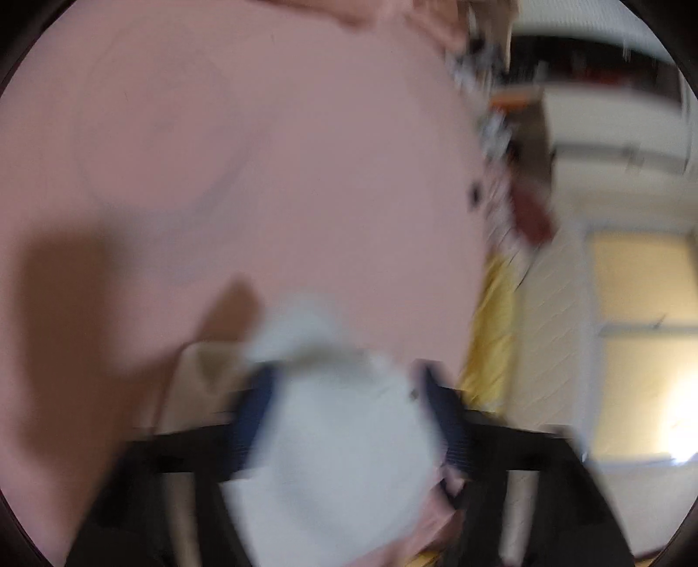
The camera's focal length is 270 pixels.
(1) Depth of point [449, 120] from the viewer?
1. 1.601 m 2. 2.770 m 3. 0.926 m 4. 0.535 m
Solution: 4.
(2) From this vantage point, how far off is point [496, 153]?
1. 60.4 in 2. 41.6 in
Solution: 2.
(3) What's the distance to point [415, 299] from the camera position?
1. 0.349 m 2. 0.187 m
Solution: 1.
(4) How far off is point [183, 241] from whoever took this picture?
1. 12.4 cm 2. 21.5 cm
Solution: 1.
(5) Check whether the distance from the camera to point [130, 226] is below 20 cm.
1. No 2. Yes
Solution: 2.
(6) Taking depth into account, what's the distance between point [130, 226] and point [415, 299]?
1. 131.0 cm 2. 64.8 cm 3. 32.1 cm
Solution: 3.
